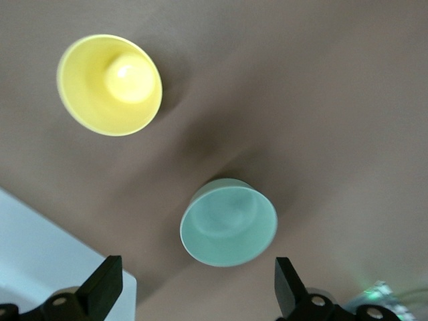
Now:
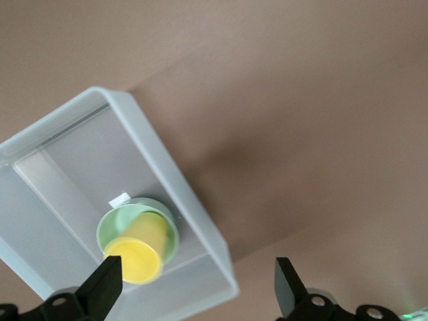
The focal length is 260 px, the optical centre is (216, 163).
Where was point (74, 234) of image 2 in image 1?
out of view
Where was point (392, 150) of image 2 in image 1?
[291, 143]
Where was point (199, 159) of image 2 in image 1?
[62, 205]
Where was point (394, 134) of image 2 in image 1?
[287, 123]
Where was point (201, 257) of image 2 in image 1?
hidden
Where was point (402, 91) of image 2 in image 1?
[279, 72]
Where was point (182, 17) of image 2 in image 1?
out of view
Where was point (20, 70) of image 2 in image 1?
out of view
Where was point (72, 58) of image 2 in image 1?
out of view
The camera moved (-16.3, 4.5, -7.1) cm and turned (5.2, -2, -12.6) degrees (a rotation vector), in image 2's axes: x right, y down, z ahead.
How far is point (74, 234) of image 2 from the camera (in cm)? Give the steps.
In image 1: out of view, so can't triangulate
Depth ≈ 41.7 cm
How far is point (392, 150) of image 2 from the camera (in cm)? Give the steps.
In image 1: (291, 143)
Lens distortion: small
With the camera's turn undone = (291, 143) rotated by (-5.2, 2, 12.6) degrees = (301, 184)
Disparity in x = 301 - 392 = -91 px
Pixels from centre = 301 - 216 = 85 px
Depth = (focal length * move right - pixels from centre * move ahead) / disparity = (260 * (-16.3) - 85 * (-7.1)) / (-91) = (-4238 - (-603.5)) / (-91) = -3634.5 / (-91) = 39.9 cm
